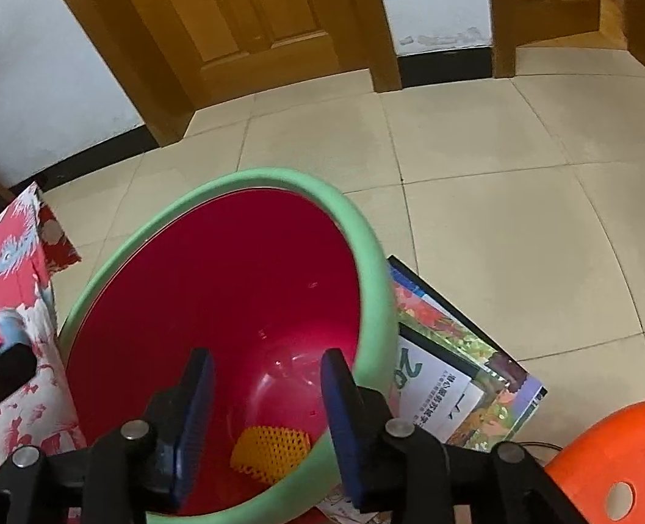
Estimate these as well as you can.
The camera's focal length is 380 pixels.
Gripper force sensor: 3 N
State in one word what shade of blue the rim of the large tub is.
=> Green
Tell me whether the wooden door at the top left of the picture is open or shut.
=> The wooden door is shut.
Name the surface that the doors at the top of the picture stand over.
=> A tiled floor
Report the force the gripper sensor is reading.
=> 3 N
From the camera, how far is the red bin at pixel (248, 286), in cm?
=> Around 35.7 centimetres.
